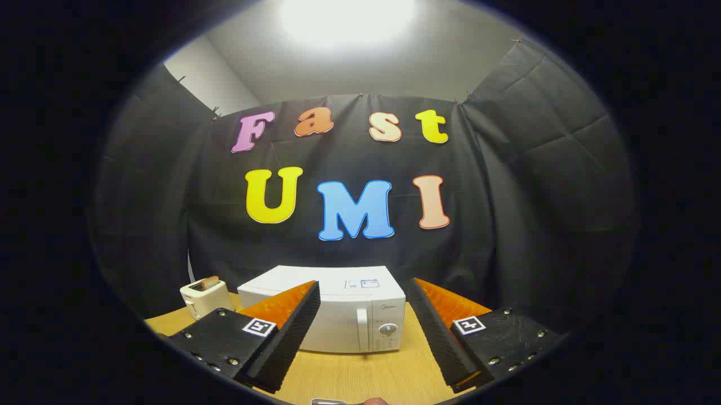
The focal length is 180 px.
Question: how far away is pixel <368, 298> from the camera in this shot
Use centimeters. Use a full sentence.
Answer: The z-distance from the camera to pixel <368, 298> is 33.0 cm.

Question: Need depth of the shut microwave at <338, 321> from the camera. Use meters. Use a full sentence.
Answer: The shut microwave at <338, 321> sits 0.319 m from the camera.

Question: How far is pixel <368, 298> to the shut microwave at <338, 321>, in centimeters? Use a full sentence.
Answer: The distance of pixel <368, 298> from the shut microwave at <338, 321> is about 9.3 cm.

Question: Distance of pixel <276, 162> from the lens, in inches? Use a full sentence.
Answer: Measured from the camera, pixel <276, 162> is 33.9 in away.

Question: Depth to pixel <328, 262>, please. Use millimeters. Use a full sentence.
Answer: Pixel <328, 262> lies at roughly 789 mm from the camera.

